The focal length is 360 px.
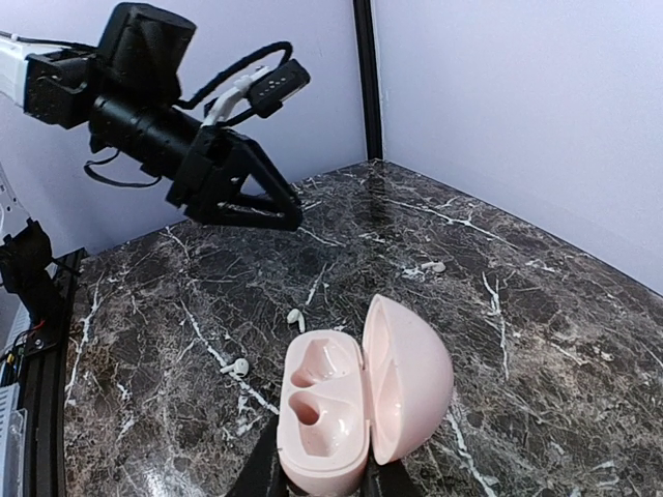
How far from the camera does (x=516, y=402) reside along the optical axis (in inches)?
10.54

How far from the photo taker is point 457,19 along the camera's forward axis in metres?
0.509

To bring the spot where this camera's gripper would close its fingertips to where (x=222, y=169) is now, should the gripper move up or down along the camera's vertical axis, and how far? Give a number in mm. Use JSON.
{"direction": "up", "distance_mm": 110}

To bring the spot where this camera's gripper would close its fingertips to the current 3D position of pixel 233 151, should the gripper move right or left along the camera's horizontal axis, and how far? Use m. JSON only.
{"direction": "left", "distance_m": 0.065}

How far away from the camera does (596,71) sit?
34.4 cm

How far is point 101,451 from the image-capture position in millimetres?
259

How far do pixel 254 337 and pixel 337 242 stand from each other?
207 millimetres

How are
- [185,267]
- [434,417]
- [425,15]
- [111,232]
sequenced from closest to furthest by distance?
1. [434,417]
2. [185,267]
3. [425,15]
4. [111,232]

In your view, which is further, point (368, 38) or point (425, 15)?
point (368, 38)

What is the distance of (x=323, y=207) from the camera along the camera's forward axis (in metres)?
0.636

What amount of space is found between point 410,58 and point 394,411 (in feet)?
2.461

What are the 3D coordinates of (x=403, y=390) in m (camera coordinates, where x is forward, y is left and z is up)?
(0.066, -0.016, -0.028)

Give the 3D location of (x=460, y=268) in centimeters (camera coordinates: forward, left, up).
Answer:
(44.3, -18.2, -2.5)

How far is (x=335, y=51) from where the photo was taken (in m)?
0.724

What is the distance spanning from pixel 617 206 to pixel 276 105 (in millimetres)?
482

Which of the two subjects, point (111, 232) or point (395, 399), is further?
point (111, 232)

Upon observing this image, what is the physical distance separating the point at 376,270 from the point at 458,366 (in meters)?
0.180

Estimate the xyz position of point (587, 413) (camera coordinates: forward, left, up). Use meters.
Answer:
(0.236, -0.242, -0.150)

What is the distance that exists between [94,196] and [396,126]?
67.8 cm

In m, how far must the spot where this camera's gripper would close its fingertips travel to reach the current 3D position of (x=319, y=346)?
0.025

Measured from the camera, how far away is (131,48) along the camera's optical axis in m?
0.211

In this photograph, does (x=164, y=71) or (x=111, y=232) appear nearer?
(x=164, y=71)

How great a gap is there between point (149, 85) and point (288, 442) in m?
0.268

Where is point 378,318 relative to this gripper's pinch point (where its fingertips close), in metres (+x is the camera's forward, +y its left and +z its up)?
(-0.003, -0.014, 0.034)

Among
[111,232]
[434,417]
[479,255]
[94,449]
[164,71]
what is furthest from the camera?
[111,232]

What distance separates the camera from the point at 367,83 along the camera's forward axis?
780 mm

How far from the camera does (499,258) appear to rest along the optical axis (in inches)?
17.68
